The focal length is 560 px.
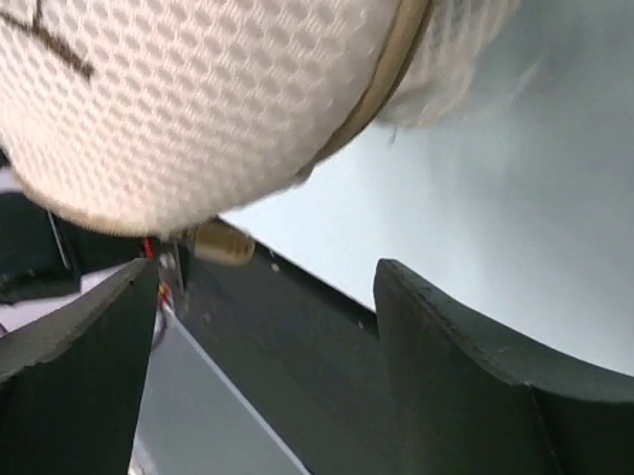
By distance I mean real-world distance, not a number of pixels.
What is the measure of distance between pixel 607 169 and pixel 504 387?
3.66 inches

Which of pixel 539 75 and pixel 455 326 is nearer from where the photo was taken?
pixel 455 326

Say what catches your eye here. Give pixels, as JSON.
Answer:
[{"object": "mesh", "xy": [207, 37]}]

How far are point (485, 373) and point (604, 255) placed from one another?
3.49 inches

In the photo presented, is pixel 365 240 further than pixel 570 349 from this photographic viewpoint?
Yes

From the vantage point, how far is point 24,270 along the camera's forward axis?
39.6cm

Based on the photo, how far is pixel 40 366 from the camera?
77 mm

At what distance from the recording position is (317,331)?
284 millimetres

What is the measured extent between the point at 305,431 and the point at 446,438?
237mm

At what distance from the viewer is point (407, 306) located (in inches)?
4.80

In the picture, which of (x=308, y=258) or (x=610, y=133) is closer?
(x=610, y=133)

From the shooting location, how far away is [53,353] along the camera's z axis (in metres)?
0.082

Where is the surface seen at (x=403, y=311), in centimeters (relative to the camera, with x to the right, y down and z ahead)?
(1.8, 1.6, 12.7)

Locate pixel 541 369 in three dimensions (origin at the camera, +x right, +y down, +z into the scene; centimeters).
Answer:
(3.1, 1.8, 8.1)

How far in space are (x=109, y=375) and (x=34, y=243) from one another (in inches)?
13.75

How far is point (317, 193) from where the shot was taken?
0.257 meters

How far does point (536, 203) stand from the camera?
0.164m

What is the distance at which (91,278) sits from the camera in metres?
0.451
